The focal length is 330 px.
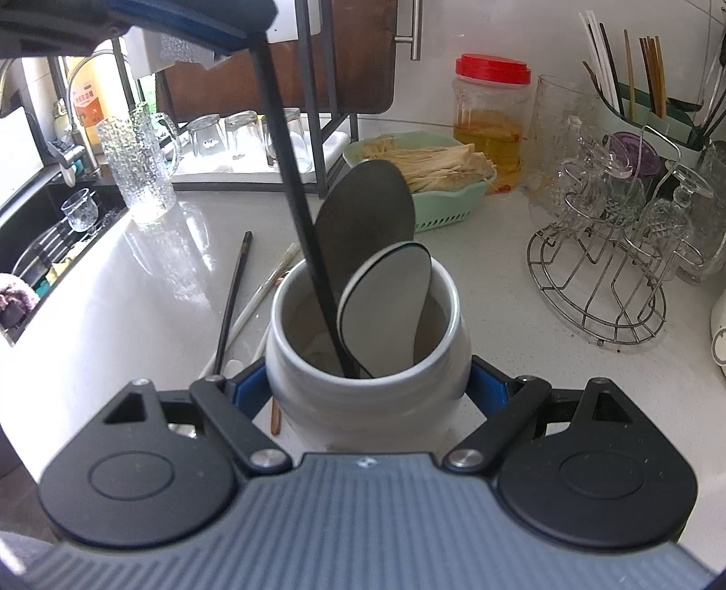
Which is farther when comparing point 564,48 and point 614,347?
point 564,48

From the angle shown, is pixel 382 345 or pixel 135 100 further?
pixel 135 100

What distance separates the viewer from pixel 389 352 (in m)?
0.114

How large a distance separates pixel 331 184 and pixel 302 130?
0.089m

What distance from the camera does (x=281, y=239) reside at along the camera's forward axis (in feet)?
1.109

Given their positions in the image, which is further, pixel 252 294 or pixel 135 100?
pixel 135 100

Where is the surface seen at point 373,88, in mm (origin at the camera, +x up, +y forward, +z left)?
(230, 360, -7)

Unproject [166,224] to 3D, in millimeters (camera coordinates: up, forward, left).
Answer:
(70, 378, 264)

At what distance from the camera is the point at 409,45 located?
333 millimetres

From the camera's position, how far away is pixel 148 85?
526 mm

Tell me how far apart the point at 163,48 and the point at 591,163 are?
0.495m

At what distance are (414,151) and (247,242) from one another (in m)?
0.193

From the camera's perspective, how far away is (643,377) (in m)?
0.200

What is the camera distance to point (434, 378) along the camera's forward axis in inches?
3.45

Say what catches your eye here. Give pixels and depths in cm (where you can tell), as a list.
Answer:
- white crock [369, 412]: 8.2 cm
- black utensil [291, 191]
- counter [499, 291]: 27.7 cm

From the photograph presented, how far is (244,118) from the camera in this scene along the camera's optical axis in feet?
1.298

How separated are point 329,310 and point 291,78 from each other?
15.77 inches

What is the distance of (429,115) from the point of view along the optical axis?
44.0 centimetres
